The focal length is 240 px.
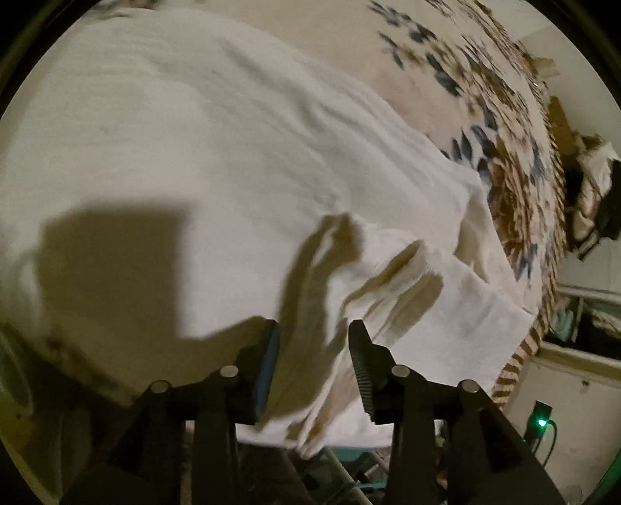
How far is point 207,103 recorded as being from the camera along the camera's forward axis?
9.7 cm

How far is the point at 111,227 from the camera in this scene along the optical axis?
87 millimetres

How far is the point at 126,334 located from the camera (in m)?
0.093

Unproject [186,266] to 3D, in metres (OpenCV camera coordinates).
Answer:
(-0.062, 0.001, 0.104)

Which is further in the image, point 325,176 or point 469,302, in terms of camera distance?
point 469,302

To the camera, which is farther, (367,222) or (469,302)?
(469,302)

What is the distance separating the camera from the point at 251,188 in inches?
4.42

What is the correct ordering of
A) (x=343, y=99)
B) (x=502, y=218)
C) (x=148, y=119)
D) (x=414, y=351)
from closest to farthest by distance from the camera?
(x=148, y=119) < (x=343, y=99) < (x=414, y=351) < (x=502, y=218)

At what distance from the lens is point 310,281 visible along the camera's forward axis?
0.407 feet

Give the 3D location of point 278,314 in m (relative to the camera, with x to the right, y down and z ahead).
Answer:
(-0.019, 0.026, 0.121)

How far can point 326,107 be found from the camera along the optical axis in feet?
0.373

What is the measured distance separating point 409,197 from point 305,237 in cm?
7.5

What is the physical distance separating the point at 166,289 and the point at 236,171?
69 mm

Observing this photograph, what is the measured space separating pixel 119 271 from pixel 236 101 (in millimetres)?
108

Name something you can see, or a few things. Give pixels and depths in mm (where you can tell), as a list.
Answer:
- pants (388, 280)
- patterned blanket (485, 97): 178 mm
- green light (542, 422)

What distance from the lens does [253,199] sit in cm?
11.3

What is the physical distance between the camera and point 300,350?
0.123 m

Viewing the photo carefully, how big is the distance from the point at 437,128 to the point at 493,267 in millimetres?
139
